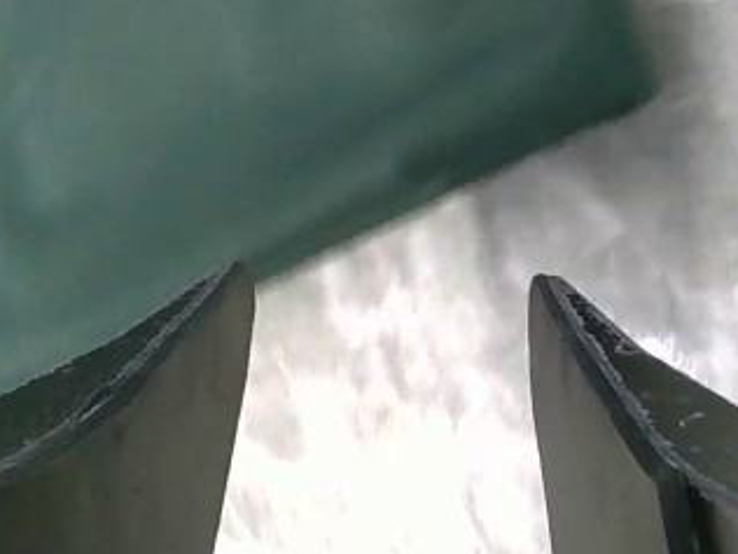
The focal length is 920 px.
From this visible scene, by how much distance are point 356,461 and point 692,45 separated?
13.5cm

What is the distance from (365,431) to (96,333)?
0.083m

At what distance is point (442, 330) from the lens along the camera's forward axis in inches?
8.98

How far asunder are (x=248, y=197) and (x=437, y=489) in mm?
89

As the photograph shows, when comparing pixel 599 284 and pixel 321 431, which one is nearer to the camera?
pixel 599 284

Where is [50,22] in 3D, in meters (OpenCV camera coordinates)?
(-0.090, -0.072, 0.257)

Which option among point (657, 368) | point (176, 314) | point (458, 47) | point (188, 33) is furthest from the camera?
point (188, 33)

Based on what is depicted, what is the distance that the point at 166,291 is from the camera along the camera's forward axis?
0.254m

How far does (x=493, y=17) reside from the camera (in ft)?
0.666

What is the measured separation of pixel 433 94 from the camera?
0.214 meters

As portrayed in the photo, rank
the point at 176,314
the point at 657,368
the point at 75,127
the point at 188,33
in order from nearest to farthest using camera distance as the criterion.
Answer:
the point at 657,368
the point at 176,314
the point at 188,33
the point at 75,127

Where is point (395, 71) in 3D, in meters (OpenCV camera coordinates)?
(0.007, -0.049, 0.216)

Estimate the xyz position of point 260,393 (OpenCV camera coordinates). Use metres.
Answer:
(-0.029, 0.031, 0.256)

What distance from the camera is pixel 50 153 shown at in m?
0.268

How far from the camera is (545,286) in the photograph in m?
0.141

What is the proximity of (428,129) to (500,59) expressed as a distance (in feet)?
0.080

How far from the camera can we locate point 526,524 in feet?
0.754

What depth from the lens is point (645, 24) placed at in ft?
0.625

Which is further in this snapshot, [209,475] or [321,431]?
[321,431]

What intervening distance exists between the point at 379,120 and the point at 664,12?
0.071 m

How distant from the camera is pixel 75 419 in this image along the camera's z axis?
90 mm

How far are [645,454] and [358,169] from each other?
0.511ft
